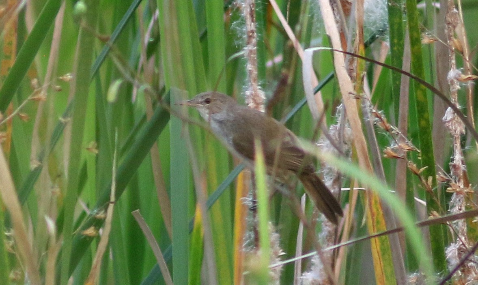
The small brown bird length? I need it in inches.
Answer: Approx. 6 in.
Tell me if the small brown bird is wider than 4 in.
Answer: No.
